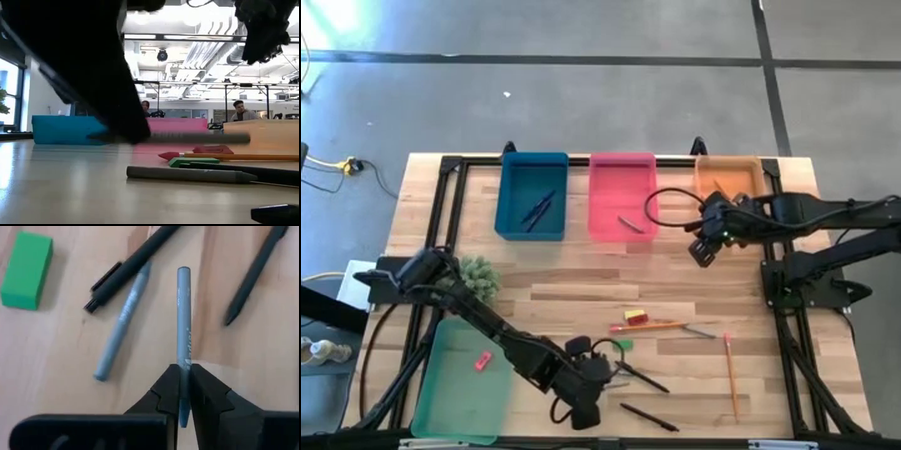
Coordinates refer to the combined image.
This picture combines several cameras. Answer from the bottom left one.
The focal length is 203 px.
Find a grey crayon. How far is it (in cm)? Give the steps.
Position in the image: (184, 319)
Opposite edges: (184, 266), (184, 427)
Apparent size = 427 - 266 = 161 px
Real size: about 8.3 cm
Distance = focal length * real size / apparent size = 203 * 8.3 / 161 = 10.5 cm
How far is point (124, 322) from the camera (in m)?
0.133
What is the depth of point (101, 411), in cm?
12.3
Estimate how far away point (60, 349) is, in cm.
12.5
